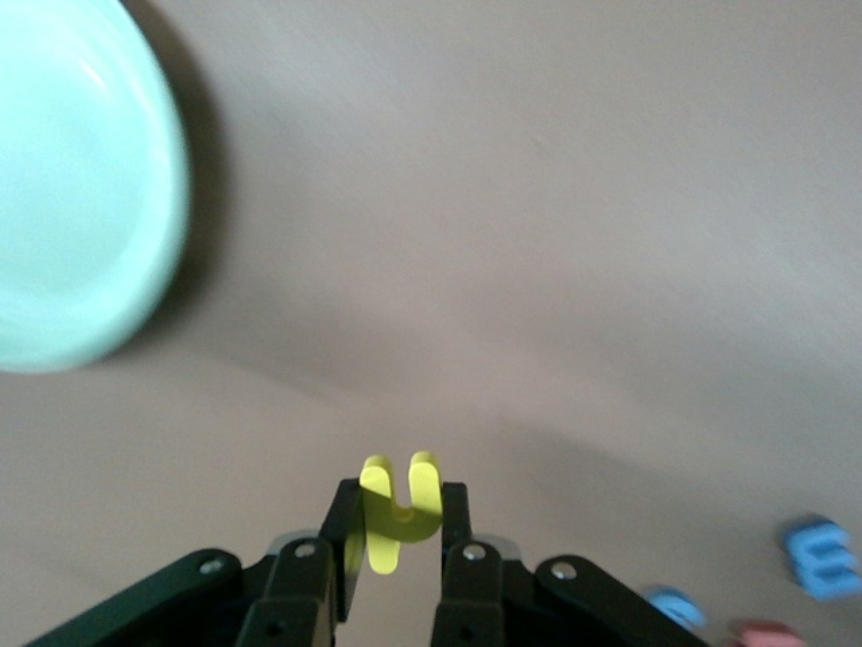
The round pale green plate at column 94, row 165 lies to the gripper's left.
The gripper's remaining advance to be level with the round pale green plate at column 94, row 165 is 3.6 inches.
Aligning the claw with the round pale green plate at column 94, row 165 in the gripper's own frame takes 6.0 inches left and 5.2 inches up.
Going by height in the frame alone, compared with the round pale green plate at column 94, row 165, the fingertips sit lower.
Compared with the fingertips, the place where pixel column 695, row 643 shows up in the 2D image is lower.
